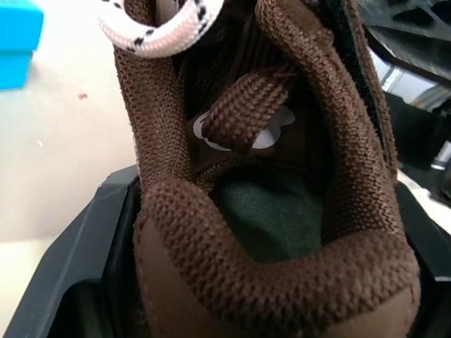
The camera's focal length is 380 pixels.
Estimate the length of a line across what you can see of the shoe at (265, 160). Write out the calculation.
Physical span ≈ 4.5 cm
Endpoints: (139, 171), (394, 149)
Span in the image = sqrt((394 - 139)^2 + (171 - 149)^2) = 256 px
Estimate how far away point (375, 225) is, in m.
0.06
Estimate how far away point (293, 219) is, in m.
0.08
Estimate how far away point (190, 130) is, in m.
0.07
